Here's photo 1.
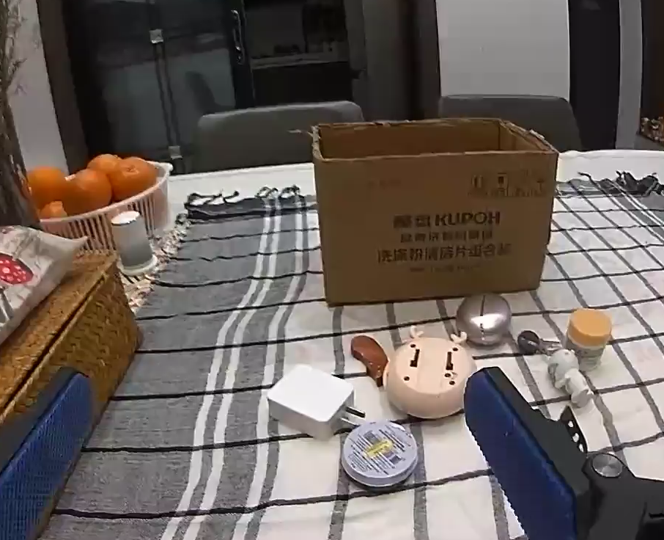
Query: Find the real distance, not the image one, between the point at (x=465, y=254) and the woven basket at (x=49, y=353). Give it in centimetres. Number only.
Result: 36.4
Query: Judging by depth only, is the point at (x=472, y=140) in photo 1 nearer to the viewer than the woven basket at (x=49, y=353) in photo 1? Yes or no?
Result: No.
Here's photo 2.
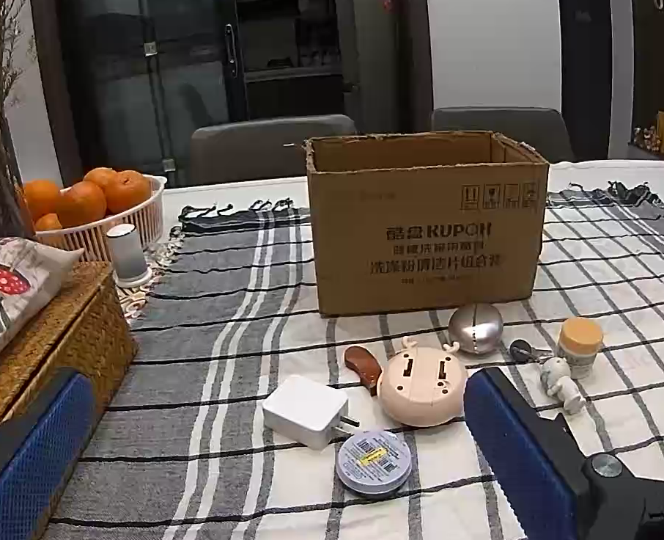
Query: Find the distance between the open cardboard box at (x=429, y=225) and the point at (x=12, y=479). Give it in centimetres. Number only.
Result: 38.0
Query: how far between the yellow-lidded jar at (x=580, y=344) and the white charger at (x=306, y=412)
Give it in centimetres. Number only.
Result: 22.8
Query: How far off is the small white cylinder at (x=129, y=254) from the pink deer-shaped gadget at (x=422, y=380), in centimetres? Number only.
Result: 38.6
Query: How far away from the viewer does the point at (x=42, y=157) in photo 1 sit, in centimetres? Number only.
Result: 162.4
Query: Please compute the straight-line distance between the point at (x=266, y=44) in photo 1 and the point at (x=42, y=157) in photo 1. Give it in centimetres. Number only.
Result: 110.6
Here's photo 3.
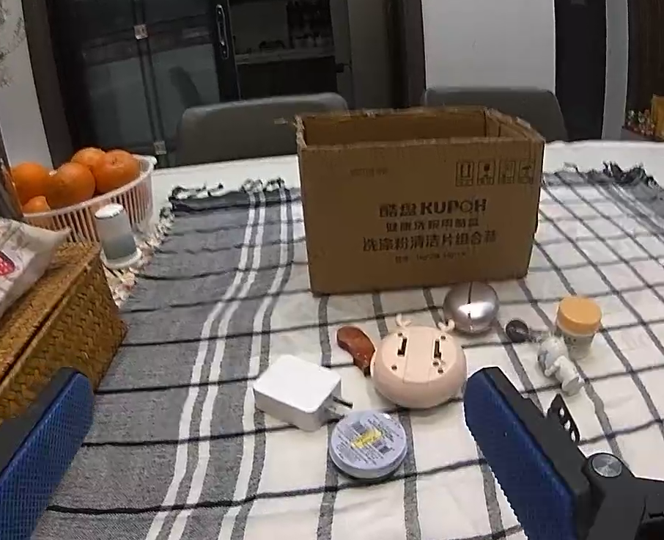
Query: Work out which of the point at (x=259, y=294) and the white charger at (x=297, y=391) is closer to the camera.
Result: white charger at (x=297, y=391)
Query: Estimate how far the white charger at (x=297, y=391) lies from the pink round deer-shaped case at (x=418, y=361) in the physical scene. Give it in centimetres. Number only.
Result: 8.8
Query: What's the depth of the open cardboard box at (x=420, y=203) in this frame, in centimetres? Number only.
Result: 39.5
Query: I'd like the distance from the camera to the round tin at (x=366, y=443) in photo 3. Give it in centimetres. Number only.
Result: 27.1
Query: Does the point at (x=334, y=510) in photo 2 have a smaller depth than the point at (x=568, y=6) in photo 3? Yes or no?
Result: Yes.
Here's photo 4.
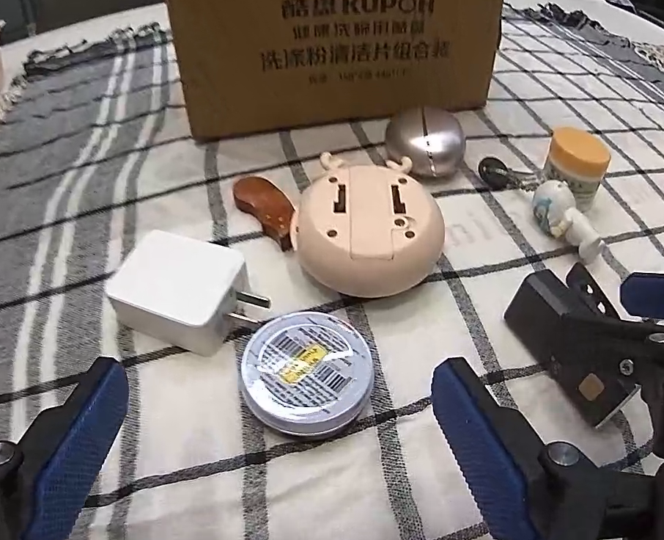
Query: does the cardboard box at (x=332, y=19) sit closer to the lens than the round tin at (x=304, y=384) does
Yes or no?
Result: No.
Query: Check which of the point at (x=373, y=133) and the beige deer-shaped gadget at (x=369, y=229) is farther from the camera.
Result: point at (x=373, y=133)
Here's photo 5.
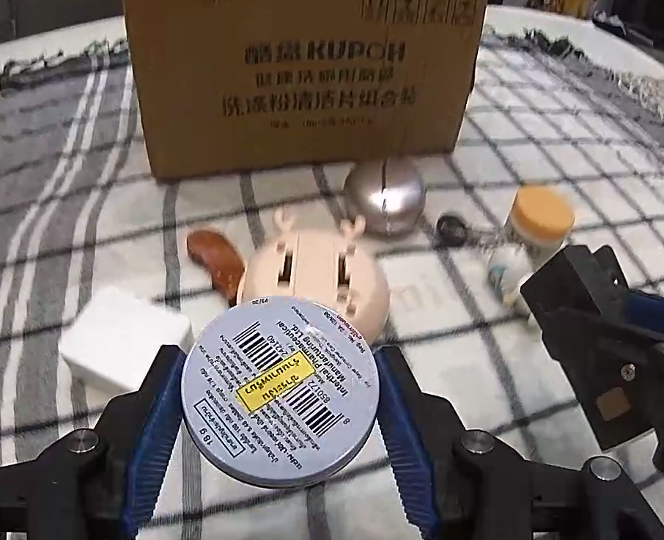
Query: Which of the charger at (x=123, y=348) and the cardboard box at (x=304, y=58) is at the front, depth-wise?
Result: charger
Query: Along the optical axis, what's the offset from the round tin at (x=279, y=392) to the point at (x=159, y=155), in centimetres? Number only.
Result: 16.6
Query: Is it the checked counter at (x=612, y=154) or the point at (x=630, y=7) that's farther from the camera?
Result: point at (x=630, y=7)
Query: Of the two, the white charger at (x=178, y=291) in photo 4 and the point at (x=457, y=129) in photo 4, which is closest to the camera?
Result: white charger at (x=178, y=291) in photo 4
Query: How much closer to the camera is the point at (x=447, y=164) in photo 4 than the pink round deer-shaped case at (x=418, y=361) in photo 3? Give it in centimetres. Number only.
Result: 6.0
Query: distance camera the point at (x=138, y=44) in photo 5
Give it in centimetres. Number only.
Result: 21.0
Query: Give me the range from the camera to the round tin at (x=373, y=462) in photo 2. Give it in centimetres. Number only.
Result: 27.4
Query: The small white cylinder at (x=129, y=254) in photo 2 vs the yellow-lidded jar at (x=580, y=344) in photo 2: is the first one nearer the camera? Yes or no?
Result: No.
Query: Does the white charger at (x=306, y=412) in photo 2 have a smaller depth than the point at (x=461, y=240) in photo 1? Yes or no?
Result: Yes.
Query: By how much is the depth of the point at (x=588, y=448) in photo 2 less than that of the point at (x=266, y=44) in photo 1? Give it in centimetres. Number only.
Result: 148.6
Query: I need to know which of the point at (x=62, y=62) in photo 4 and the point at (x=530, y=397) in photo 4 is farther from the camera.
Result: point at (x=62, y=62) in photo 4
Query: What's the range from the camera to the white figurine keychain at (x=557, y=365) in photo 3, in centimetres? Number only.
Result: 31.1
